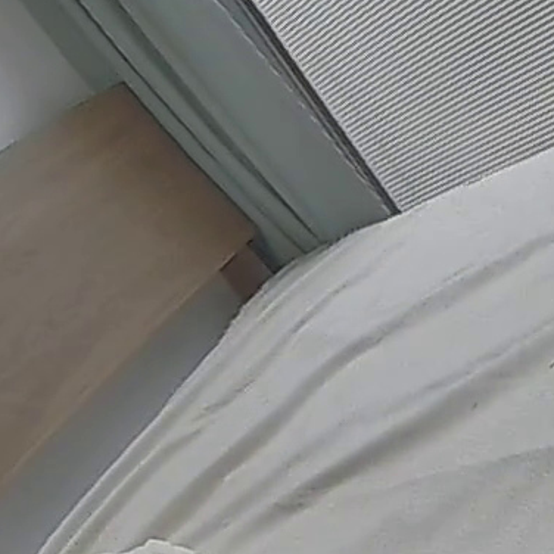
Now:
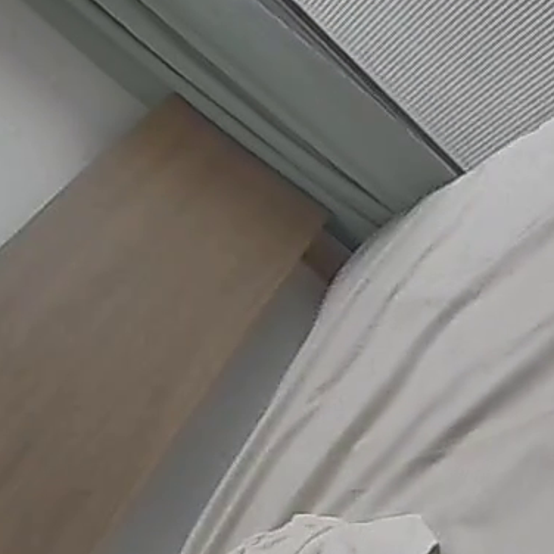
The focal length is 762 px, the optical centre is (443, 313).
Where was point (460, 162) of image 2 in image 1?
[396, 202]
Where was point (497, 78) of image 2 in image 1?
[448, 125]
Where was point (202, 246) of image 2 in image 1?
[120, 242]
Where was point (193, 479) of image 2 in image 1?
[68, 479]
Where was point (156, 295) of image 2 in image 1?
[63, 284]
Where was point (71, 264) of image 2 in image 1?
out of view
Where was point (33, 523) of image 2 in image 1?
out of view
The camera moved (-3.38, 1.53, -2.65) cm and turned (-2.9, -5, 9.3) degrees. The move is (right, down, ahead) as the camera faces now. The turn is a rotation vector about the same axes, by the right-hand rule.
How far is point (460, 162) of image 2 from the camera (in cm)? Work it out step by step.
Match in image 1: (396, 202)
Lens distortion: small
Corrected for the turn = (396, 202) rotated by (2.9, 5, -9.3) degrees = (442, 167)
Shift in x = 442 - 460 = -18 px
Pixels from centre = 442 - 443 = -1 px
Depth = (focal length * move right - pixels from centre * move ahead) / shift = (762 * (-3.38) - (-1) * (-2.65)) / (-18) = (-2575.56 - 2.65) / (-18) = -2578.21 / (-18) = 143.2 cm
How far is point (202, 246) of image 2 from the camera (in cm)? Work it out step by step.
Match in image 1: (120, 242)
Lens distortion: too large to triangulate
Depth ~ 127.8 cm
